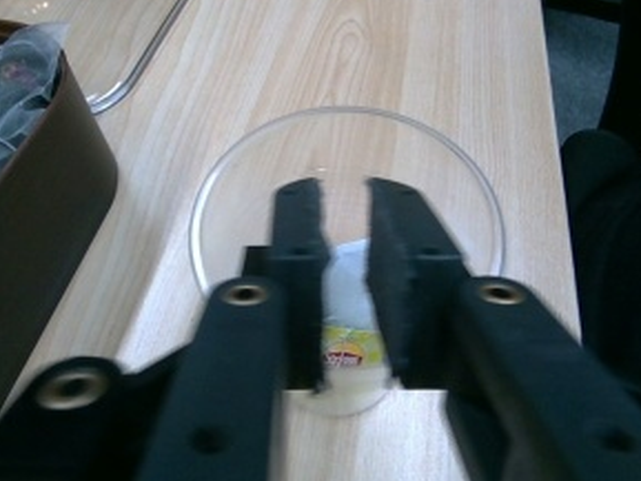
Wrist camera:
<question>Determine the distance from the spot at pixel (x=49, y=395) to the spot at pixel (x=145, y=227).
(A) 0.167 metres
(B) 0.364 metres</question>
<answer>A</answer>
<question>The spot at pixel (x=340, y=78) — depth?
(A) 0.153 metres
(B) 0.272 metres</question>
<answer>B</answer>
<question>Out of the spot at pixel (x=49, y=395) and the spot at pixel (x=178, y=320), which one is the farther away?
(A) the spot at pixel (x=49, y=395)
(B) the spot at pixel (x=178, y=320)</question>
<answer>B</answer>
<question>dist the spot at pixel (x=309, y=36) to the spot at pixel (x=340, y=78)?
(A) 0.020 metres
(B) 0.087 metres
(C) 0.042 metres
(D) 0.010 metres</question>
<answer>C</answer>
<question>Report the depth value at the spot at pixel (x=489, y=154).
(A) 0.245 metres
(B) 0.119 metres</question>
<answer>A</answer>
<question>How far is the spot at pixel (x=413, y=98) to the spot at pixel (x=489, y=154)?
(A) 0.052 metres
(B) 0.099 metres</question>
<answer>A</answer>
